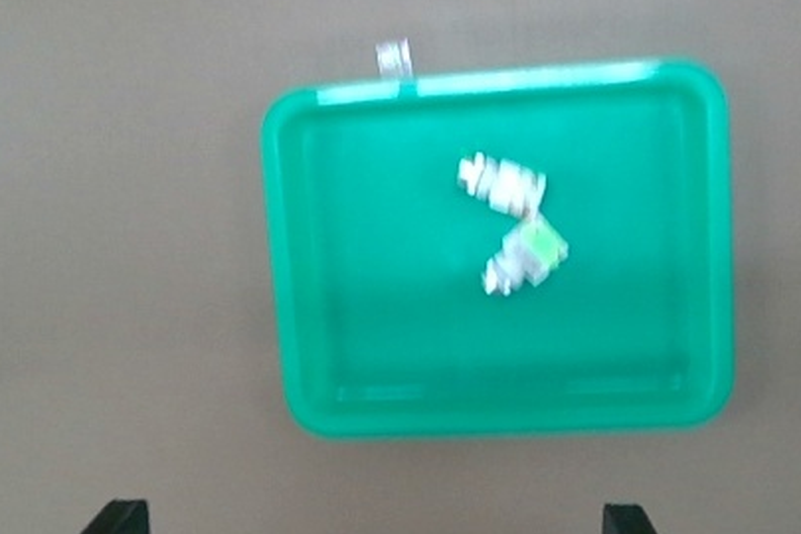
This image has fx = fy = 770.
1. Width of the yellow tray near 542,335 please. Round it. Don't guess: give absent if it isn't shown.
absent
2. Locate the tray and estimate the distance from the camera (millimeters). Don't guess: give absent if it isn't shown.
362,321, 600 mm
